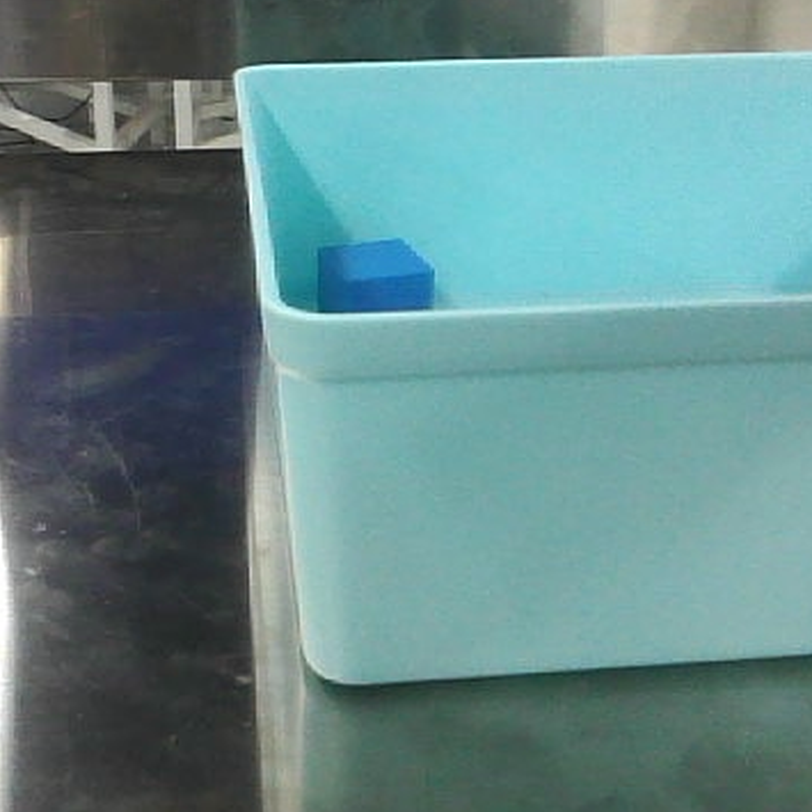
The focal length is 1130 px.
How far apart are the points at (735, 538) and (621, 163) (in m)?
0.232
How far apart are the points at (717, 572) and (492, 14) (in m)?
0.473
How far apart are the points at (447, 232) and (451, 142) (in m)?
0.037
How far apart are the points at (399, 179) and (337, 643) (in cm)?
23.7
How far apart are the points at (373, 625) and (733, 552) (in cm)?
8.5
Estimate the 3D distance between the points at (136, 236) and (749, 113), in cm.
38.2
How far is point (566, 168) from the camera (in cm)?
45.9
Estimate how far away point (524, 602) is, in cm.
26.1
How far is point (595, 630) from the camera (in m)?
0.267
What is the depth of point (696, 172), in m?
0.467
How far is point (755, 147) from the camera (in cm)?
46.7
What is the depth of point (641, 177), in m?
0.463
